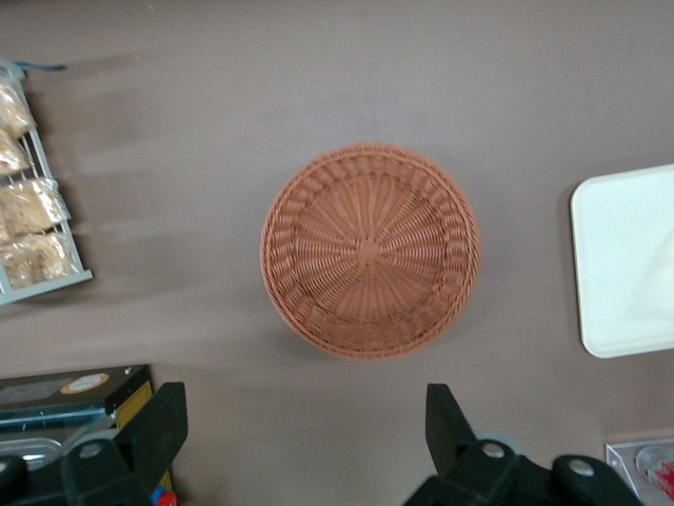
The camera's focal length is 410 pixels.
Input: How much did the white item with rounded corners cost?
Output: The photo doesn't show its price, so I can't tell.
Input: Is pixel [157, 338] located more distant from the camera compared to pixel [444, 23]? (Y/N)
Output: Y.
Input: Could you estimate how far pixel [586, 78] is from the camera? Use a full sentence.
Output: Measured from the camera, pixel [586, 78] is 0.556m away.
Input: How far is the tray located at [628, 265] from pixel [348, 158]? Use a full sentence.
Output: Measured in 3D, the distance from the tray located at [628, 265] to pixel [348, 158] is 0.435m.
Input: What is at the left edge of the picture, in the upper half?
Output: It is a light grey rack or crate holding clear-wrapped packages of pale, tan food-like items.
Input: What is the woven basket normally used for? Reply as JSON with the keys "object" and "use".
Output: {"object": "woven basket", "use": "holding or serving items such as bread or fruit"}
